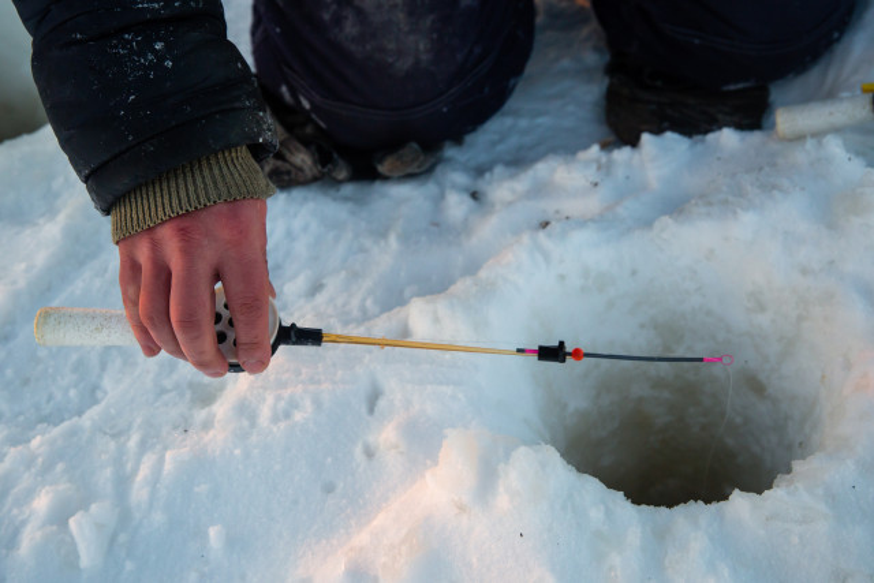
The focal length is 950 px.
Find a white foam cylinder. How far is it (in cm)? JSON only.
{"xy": [82, 328], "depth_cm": 52.8}
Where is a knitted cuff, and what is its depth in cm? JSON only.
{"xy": [190, 190], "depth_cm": 50.2}
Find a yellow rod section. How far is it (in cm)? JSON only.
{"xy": [415, 344], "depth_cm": 57.9}
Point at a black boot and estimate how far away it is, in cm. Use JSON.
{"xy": [675, 104], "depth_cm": 76.8}
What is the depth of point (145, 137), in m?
0.51
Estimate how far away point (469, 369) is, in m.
0.59
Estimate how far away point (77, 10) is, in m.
0.52
